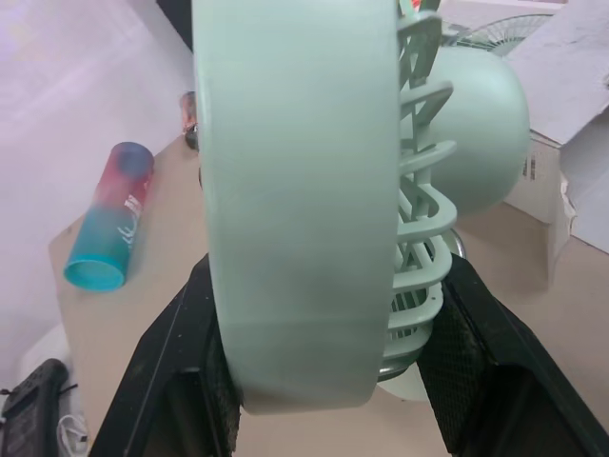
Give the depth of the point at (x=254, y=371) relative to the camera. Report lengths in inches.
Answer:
~2.5 in
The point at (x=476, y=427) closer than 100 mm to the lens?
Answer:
Yes
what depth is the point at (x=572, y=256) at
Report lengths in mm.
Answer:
~279 mm
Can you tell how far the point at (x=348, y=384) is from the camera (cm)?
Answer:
~6.7 cm
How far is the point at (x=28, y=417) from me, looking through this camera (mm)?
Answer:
~526 mm
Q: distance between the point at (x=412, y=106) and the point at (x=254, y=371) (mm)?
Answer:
~53 mm
